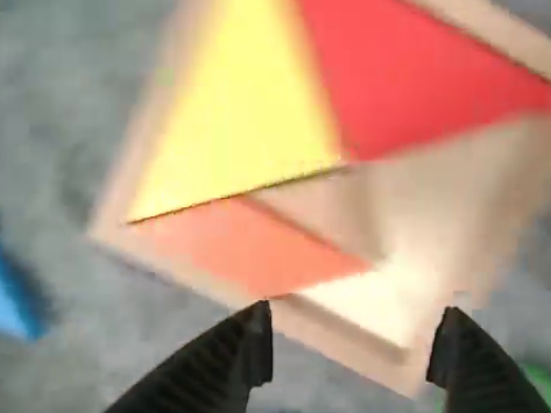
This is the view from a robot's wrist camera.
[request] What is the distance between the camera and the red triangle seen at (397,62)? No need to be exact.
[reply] I'd estimate 16 centimeters.
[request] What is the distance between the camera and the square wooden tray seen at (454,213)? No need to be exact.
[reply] I'd estimate 17 centimeters.
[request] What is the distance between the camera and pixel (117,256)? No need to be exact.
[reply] I'd estimate 19 centimeters.
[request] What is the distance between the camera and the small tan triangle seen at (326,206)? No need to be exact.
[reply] I'd estimate 17 centimeters.
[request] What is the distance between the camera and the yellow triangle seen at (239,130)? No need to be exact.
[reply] I'd estimate 16 centimeters.
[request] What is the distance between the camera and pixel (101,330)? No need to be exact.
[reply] I'd estimate 20 centimeters.
